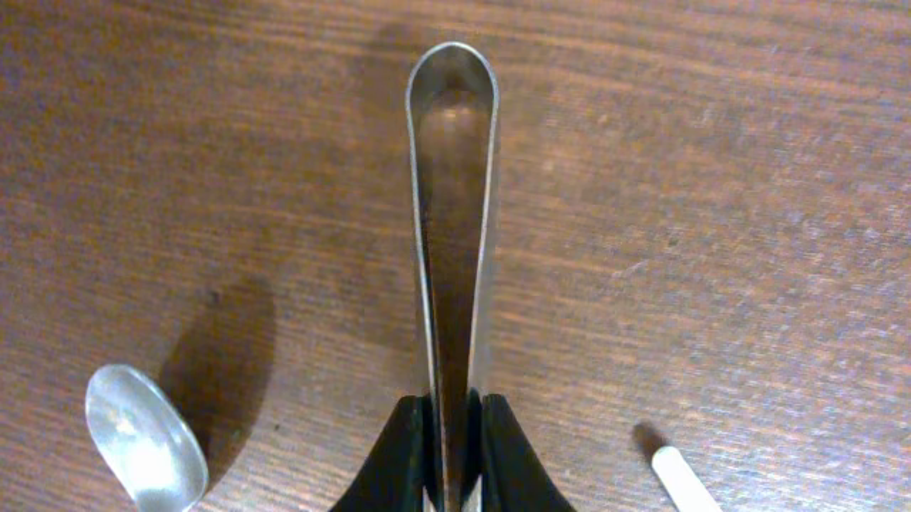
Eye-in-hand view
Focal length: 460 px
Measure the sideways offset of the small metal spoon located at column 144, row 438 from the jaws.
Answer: Left 66 mm.
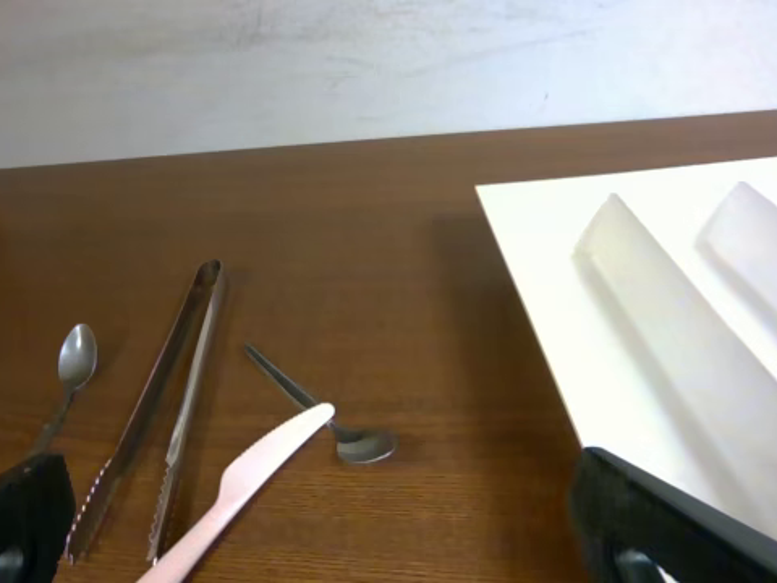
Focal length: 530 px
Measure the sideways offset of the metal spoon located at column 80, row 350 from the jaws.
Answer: Left 161 mm.
